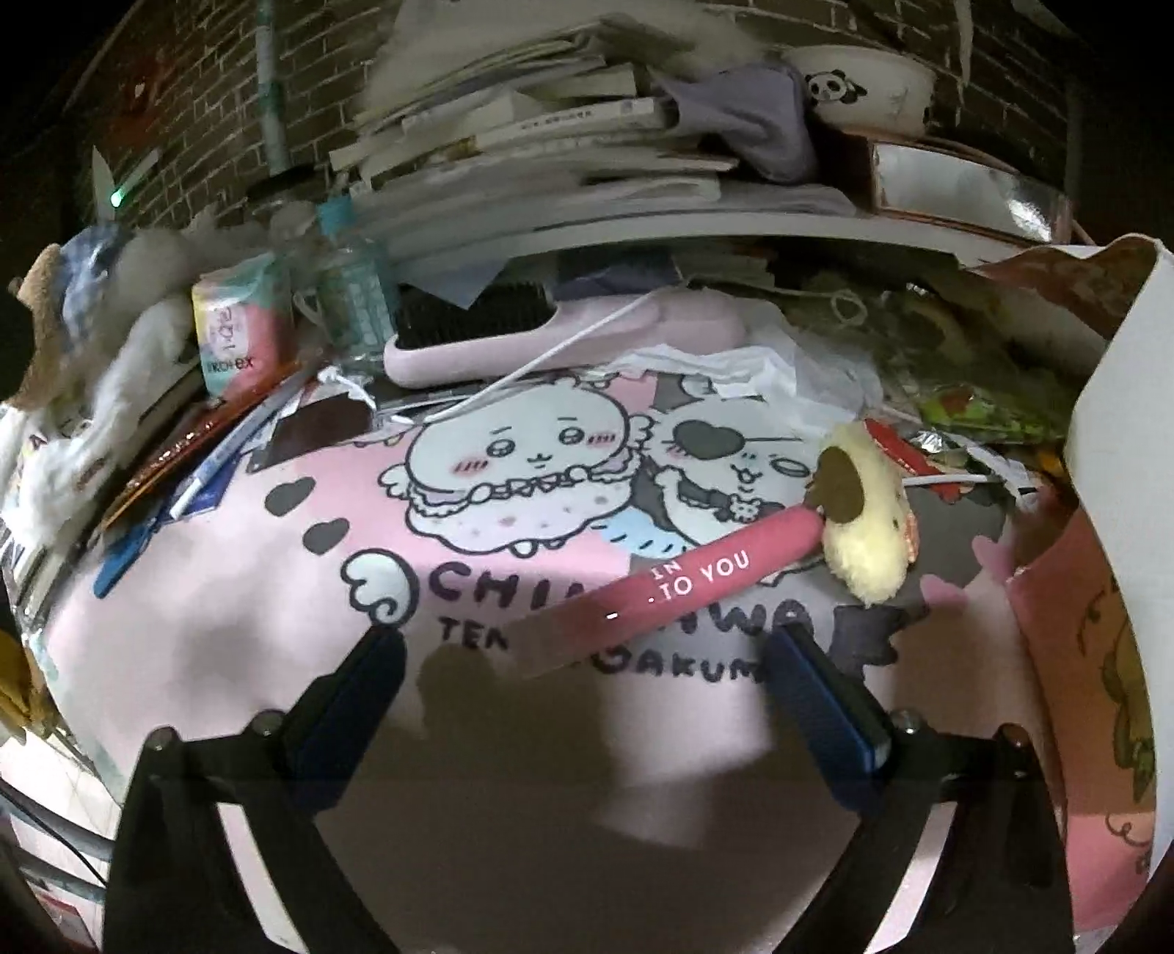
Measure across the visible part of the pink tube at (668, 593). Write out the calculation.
Physical size ≈ 1.6 cm
Edge pixels: (657, 565), (679, 617)
Apparent size = √((679 - 657)² + (617 - 565)²) = 56 px
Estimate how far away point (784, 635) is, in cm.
9.9
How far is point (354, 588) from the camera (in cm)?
14.1
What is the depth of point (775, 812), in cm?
8.4
